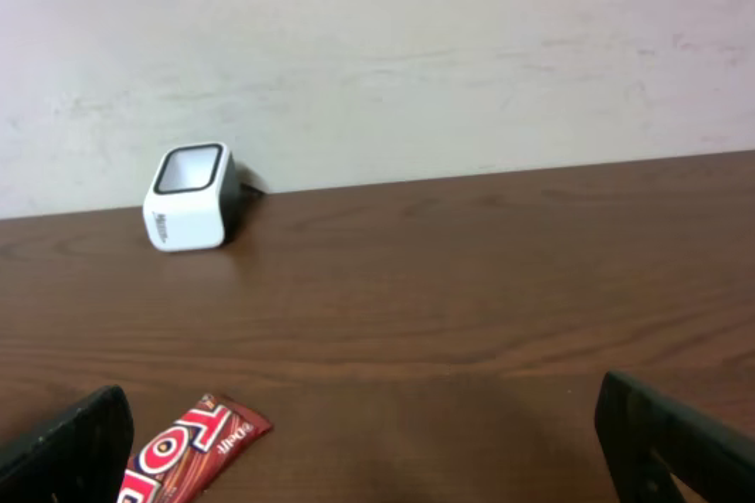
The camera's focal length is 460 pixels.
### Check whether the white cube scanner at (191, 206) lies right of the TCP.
No

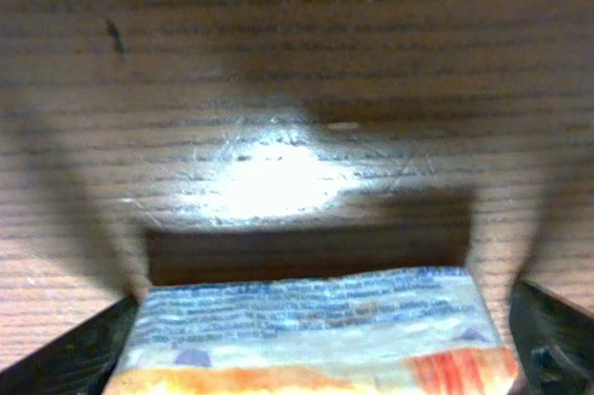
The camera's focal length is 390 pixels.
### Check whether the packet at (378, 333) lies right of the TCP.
Yes

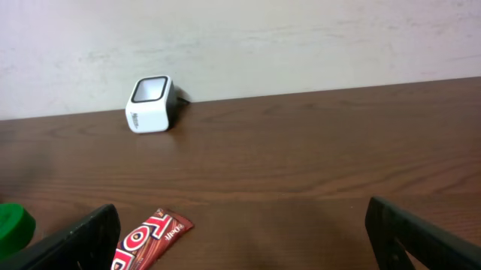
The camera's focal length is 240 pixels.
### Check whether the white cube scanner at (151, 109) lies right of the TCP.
No

